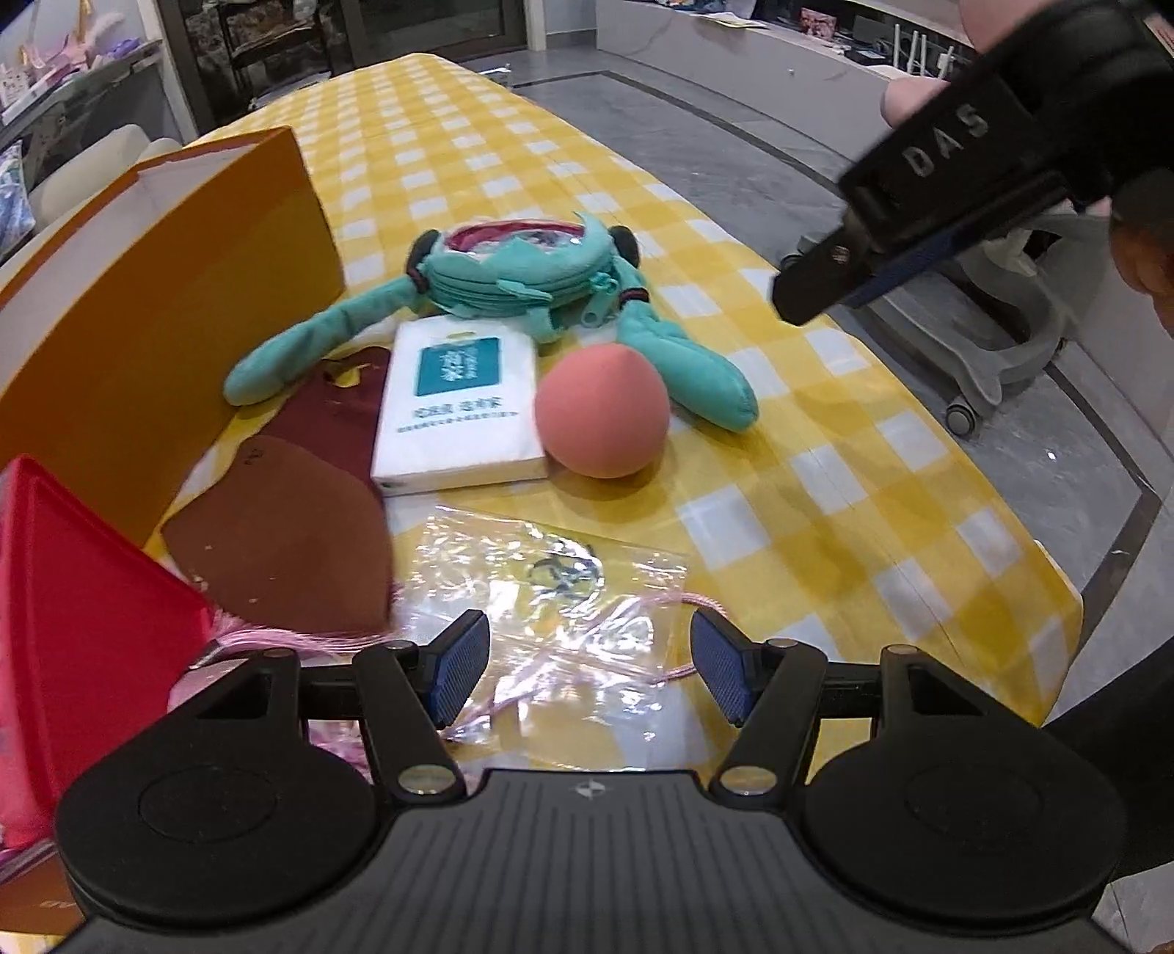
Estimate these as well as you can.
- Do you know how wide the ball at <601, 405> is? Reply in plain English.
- Looks like 0.050 meters.
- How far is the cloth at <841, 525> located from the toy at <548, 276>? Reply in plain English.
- Roughly 0.169 meters.
